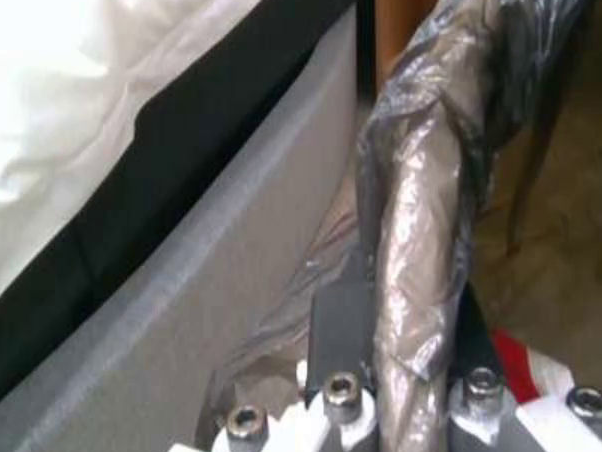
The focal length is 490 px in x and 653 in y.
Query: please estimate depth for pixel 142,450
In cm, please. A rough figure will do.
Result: 51 centimetres.
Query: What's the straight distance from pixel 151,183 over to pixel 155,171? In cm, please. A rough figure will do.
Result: 1 centimetre.
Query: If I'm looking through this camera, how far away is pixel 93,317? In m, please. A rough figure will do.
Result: 0.47 metres.
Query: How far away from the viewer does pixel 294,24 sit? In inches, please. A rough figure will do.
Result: 29 inches.
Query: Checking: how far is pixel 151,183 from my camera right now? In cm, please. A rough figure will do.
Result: 52 centimetres.
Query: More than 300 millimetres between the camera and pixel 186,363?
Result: Yes.
